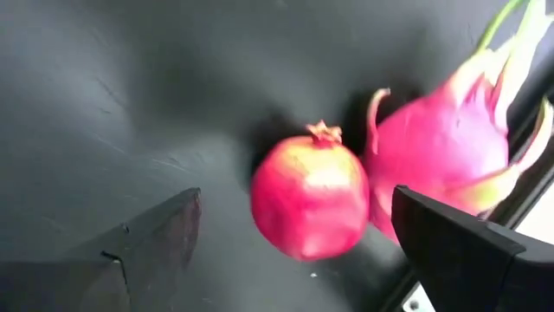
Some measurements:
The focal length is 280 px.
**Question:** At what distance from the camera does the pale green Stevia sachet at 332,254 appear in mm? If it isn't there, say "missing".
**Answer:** missing

